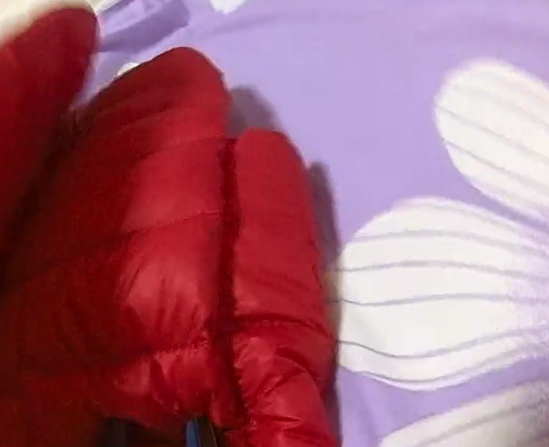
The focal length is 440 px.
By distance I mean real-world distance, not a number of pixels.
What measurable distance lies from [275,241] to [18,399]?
0.101m

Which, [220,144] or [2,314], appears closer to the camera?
[2,314]

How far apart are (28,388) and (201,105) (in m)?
0.133

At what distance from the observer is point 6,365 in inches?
4.64

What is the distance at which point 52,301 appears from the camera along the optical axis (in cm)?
12.9

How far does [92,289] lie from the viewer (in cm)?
13.1

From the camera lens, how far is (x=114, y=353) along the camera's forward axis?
0.406 feet

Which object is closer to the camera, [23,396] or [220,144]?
[23,396]

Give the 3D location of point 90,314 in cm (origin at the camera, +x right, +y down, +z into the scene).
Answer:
(-5.7, 2.8, 12.7)

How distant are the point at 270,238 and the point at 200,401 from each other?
61mm

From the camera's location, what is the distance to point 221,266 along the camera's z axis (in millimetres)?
141

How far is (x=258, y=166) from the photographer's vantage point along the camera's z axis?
17.4cm

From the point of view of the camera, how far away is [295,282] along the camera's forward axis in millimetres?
147

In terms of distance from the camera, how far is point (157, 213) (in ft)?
0.486

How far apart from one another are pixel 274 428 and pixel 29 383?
0.078 m

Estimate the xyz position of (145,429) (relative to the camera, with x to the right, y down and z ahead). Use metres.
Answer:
(-0.035, 0.058, 0.112)

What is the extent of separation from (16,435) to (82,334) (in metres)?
0.039

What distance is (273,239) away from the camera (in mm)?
154

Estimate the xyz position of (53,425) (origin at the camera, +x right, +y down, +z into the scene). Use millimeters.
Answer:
(-64, 59, 108)
